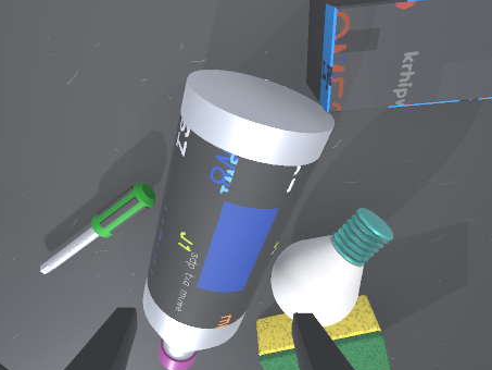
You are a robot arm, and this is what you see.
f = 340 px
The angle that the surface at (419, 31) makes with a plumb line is 90°.
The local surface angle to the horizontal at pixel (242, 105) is 90°.
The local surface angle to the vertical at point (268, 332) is 0°.
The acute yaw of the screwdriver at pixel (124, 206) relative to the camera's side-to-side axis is 37°.
